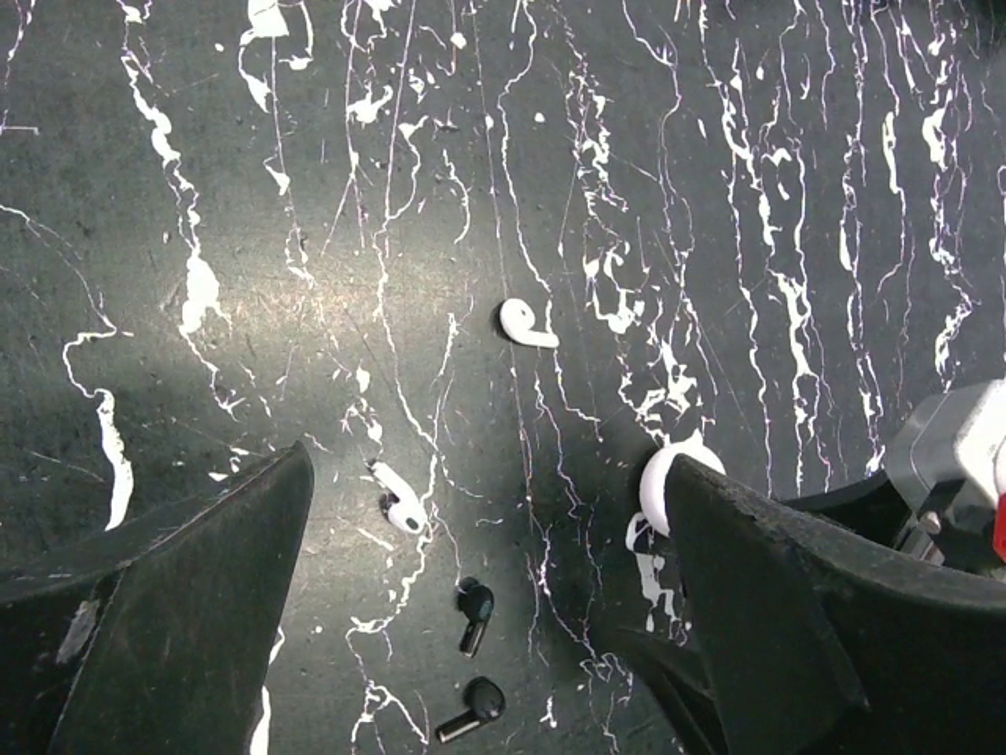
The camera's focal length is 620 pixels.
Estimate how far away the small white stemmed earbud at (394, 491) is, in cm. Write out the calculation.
Physical size ≈ 3.3 cm
Endpoints: (379, 461), (416, 534)
Size in the image = sqrt((416 - 379)^2 + (534 - 461)^2) = 82 px
Distance = focal length * physical size / size in the image = 620 * 3.3 / 82 = 25.0 cm
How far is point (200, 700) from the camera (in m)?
0.094
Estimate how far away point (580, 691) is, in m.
0.303
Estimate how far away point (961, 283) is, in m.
0.444
